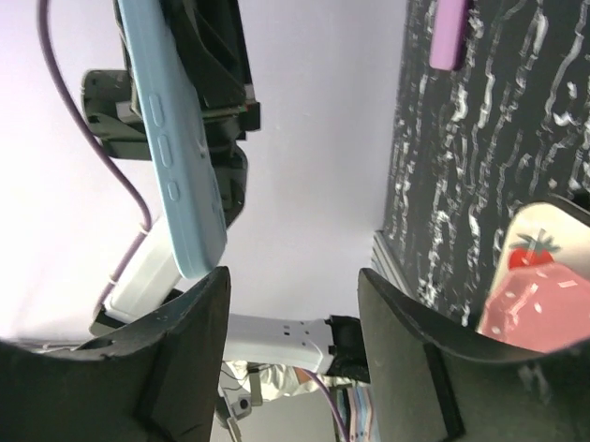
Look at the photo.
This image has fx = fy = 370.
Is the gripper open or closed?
The gripper is open, with a clear gap between its two fingers.
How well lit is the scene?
The scene is lit well enough to make out the main objects and the pale wall clearly.
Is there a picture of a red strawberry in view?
Yes, a red strawberry picture is visible on the pale item at the right.
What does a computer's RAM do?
RAM temporarily holds the data and programs that the computer is currently using.
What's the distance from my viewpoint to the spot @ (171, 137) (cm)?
12.8 centimeters
